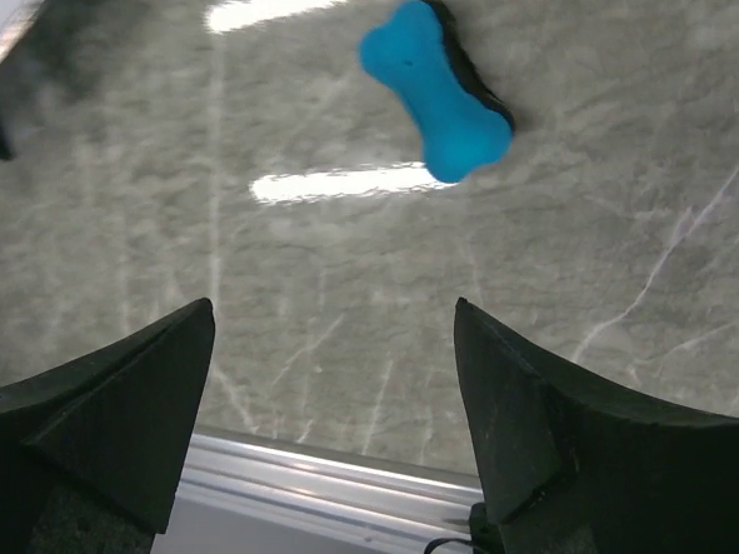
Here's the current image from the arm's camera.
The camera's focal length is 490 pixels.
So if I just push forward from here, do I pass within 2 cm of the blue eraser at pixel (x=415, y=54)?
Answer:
No
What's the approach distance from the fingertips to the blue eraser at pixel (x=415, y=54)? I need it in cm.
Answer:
10.1 cm
